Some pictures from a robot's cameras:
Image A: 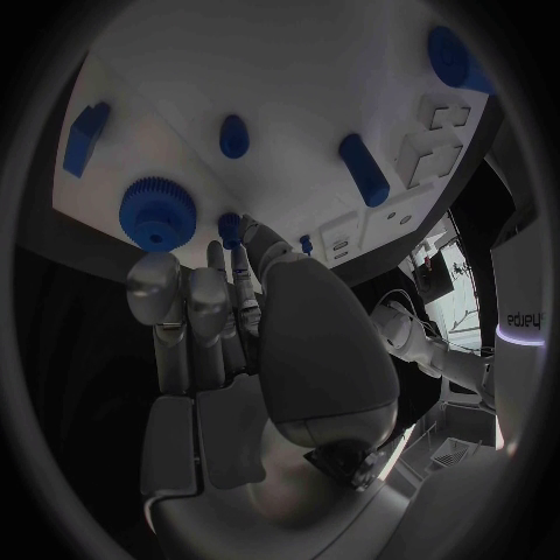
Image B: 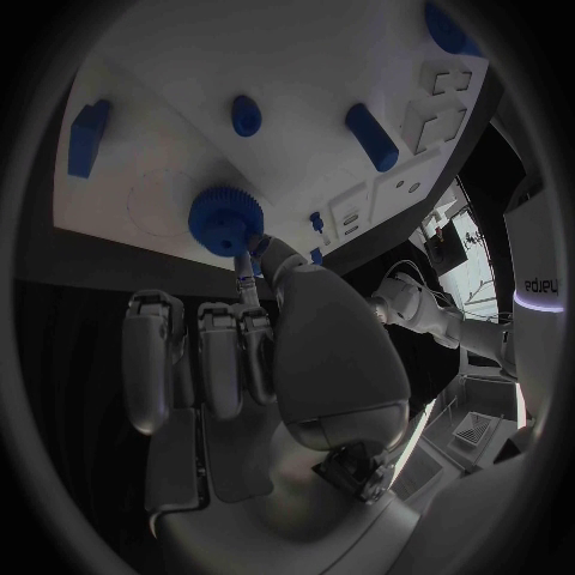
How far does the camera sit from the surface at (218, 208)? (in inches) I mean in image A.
The camera is 4.8 inches from the surface at (218, 208).
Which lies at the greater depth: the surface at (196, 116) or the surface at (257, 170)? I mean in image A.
The surface at (257, 170) is deeper.
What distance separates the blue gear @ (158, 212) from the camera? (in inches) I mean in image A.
The depth is 3.4 inches.
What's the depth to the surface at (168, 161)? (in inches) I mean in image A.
Estimated at 2.9 inches.
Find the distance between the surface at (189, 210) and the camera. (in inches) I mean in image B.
It's about 4.5 inches away.
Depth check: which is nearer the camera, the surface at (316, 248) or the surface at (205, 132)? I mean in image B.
The surface at (205, 132) is nearer.
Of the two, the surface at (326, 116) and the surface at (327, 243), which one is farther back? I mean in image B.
I think the surface at (327, 243).
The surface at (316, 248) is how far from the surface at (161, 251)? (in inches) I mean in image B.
It comes to 9.8 inches.
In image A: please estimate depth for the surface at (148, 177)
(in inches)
It's roughly 3.0 inches from the lens.
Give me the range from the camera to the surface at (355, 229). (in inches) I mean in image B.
10.2 inches from the camera.
